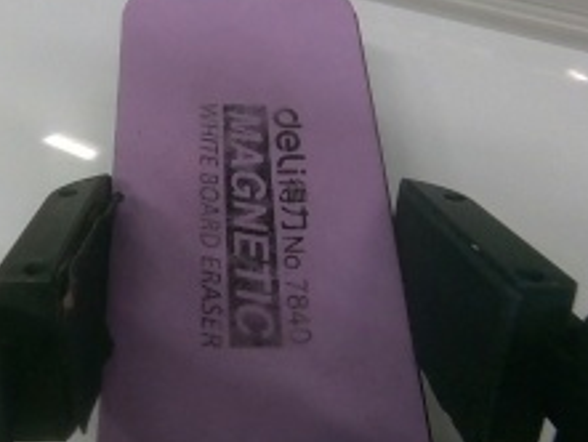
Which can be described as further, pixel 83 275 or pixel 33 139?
pixel 33 139

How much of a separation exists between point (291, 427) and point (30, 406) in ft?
0.109

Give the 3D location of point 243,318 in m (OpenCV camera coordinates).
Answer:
(-0.007, 0.014, 0.082)

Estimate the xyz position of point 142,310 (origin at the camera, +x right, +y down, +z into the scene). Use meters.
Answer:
(-0.022, 0.013, 0.081)

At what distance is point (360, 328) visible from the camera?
83mm

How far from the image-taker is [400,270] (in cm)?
9.3

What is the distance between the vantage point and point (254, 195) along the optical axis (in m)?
0.089

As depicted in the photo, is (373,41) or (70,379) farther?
(373,41)

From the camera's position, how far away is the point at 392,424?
7.9 cm

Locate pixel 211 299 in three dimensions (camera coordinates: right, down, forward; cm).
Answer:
(-1.2, 1.1, 8.2)

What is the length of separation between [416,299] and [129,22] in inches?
2.67

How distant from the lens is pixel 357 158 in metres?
0.094

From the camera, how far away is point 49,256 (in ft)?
0.217

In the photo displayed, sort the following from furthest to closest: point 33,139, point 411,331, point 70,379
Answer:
point 33,139 > point 411,331 > point 70,379

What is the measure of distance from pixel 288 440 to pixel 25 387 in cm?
3.4

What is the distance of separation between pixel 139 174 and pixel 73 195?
0.011 metres

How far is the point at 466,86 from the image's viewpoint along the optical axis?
149 millimetres

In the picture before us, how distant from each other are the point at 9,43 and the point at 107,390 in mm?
121

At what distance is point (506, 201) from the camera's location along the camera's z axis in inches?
5.41

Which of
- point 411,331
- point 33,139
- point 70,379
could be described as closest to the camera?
point 70,379

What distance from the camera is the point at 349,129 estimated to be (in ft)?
0.317

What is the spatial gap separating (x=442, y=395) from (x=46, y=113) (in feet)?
0.383

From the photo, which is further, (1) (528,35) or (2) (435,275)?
(1) (528,35)
